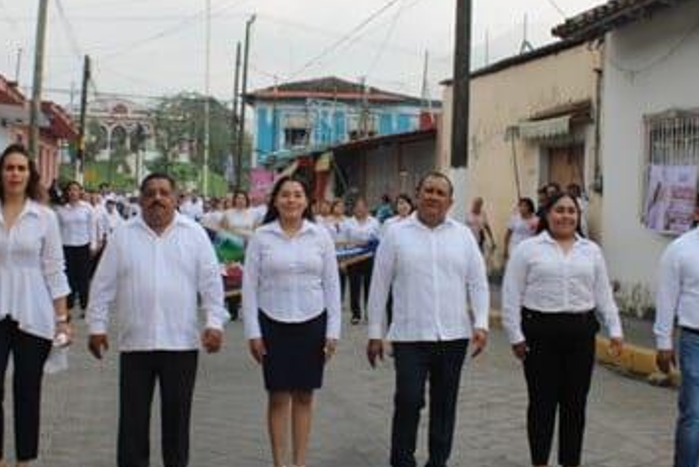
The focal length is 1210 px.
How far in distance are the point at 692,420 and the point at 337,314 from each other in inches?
78.7

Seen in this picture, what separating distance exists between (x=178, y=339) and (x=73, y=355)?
596 centimetres

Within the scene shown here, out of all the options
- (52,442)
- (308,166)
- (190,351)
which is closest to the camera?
(190,351)

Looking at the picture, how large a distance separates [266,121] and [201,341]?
57.0 metres

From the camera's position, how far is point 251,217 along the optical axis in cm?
1527

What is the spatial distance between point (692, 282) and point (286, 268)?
225cm

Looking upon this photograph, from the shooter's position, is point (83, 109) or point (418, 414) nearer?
point (418, 414)

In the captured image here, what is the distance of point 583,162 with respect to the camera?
733 inches

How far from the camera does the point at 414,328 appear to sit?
21.0 ft

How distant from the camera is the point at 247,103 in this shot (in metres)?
64.9

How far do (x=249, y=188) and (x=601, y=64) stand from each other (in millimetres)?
41021

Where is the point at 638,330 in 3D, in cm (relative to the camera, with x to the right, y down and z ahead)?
(340, 113, 1434)

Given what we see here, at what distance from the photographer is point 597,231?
1767 centimetres

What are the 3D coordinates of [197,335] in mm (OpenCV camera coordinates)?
(-784, 529, 6261)

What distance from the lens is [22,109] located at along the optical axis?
29842 mm

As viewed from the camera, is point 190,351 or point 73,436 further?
point 73,436

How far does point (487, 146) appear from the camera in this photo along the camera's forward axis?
2298 cm

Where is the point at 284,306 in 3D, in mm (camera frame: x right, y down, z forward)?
(-339, 379, 6315)

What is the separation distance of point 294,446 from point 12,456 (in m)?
1.77

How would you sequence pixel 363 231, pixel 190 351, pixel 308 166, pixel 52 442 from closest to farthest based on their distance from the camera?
pixel 190 351, pixel 52 442, pixel 363 231, pixel 308 166

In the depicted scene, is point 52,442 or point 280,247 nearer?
point 280,247

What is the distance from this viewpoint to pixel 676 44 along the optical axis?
49.4ft

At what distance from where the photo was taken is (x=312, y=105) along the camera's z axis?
206 feet
